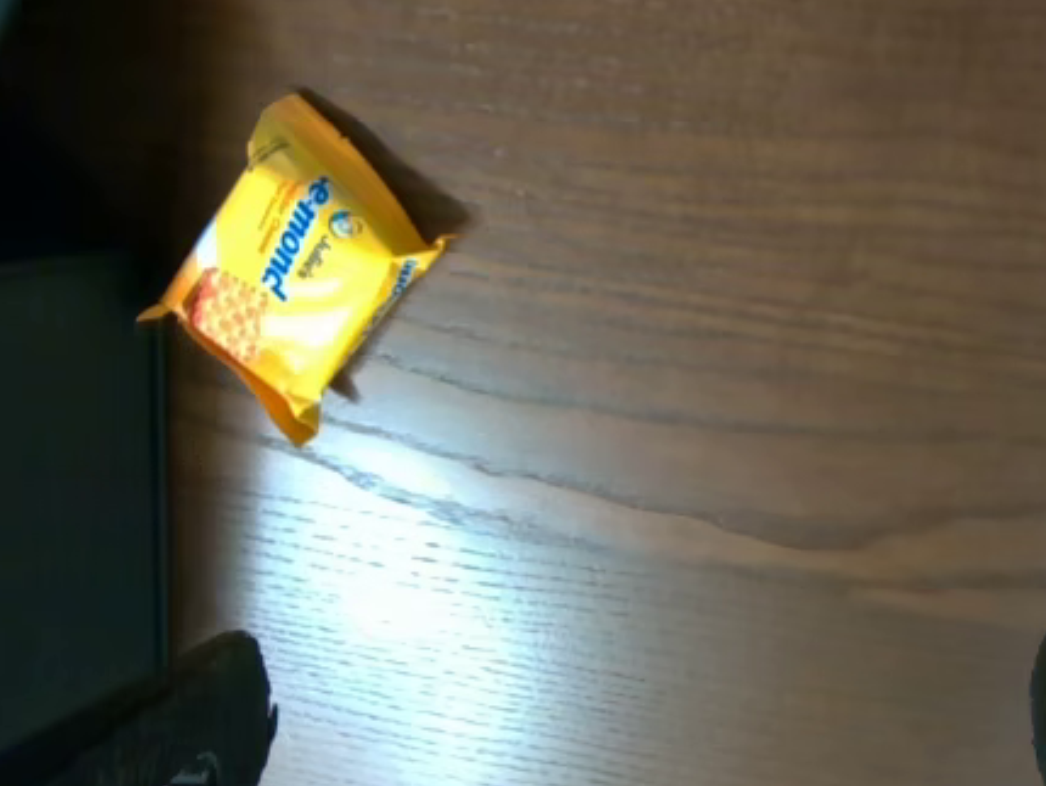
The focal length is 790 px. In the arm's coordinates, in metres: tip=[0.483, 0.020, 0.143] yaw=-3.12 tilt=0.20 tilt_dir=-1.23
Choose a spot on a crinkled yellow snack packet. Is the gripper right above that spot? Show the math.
Crinkled yellow snack packet: pixel (312, 254)
Where the gripper would land: (672, 398)
Offset right in the image ~ -0.098 m
Offset up in the image ~ 0.044 m
Image right, in the arm's axes = (cos(yaw), sin(yaw)) = (cos(-3.12), sin(-3.12)) = (-1.000, -0.022)
Image up, in the arm's axes = (-sin(yaw), cos(yaw)) = (0.022, -1.000)
Move = offset right * image right + offset up * image up = -0.098 * (-1.000, -0.022) + 0.044 * (0.022, -1.000) = (0.099, -0.042) m
New position = tip + move = (0.483, 0.020) + (0.099, -0.042) = (0.582, -0.022) m
Length of the move = sqrt(0.099**2 + (-0.042)**2) = 0.108 m
Lined up (within 0.02 m)? 0.108 >= 0.02, so no
